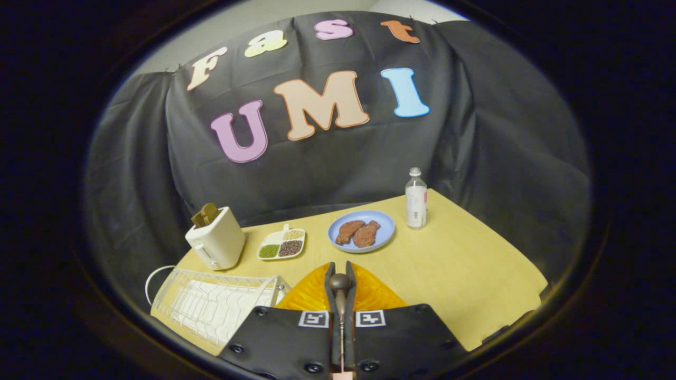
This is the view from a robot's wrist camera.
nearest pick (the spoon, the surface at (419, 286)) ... The spoon
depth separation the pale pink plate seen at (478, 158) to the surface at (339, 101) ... Not found
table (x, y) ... (465, 264)
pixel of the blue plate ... (362, 231)
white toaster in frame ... Yes
